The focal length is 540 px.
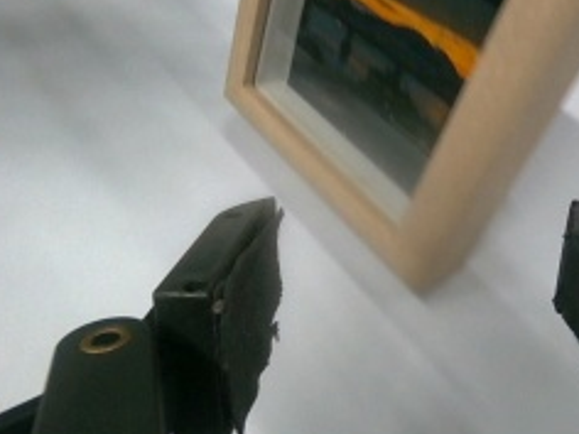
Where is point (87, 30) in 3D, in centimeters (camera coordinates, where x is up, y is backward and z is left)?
(9.3, -28.2, 9.9)

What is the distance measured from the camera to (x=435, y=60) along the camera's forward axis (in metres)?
0.148

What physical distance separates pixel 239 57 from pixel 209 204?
0.187 feet

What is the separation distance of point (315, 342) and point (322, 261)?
3.1cm

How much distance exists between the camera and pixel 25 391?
0.178 metres

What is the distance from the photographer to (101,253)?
0.205 meters

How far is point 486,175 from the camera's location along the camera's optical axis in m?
0.136

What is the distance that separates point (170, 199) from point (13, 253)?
0.189ft

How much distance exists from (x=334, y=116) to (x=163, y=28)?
13.2cm

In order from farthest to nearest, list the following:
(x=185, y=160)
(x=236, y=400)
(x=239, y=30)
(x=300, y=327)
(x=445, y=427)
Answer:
(x=185, y=160)
(x=239, y=30)
(x=300, y=327)
(x=445, y=427)
(x=236, y=400)

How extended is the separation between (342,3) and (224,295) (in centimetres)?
12.9

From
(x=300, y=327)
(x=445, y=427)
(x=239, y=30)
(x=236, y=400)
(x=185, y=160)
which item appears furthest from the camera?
(x=185, y=160)

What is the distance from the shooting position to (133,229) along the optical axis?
0.688 feet

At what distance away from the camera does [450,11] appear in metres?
0.139

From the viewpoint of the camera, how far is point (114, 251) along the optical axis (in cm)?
20.5

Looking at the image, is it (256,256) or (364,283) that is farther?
(364,283)

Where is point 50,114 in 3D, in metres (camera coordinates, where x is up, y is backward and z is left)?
(0.045, -0.249, 0.103)

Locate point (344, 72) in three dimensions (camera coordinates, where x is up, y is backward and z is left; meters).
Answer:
(0.049, -0.180, -0.019)

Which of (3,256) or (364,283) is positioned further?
(3,256)

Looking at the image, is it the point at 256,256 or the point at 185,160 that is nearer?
the point at 256,256

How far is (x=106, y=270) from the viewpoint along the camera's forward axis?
0.657 feet

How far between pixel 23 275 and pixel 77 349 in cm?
14.9

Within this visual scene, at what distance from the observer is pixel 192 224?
0.683 ft
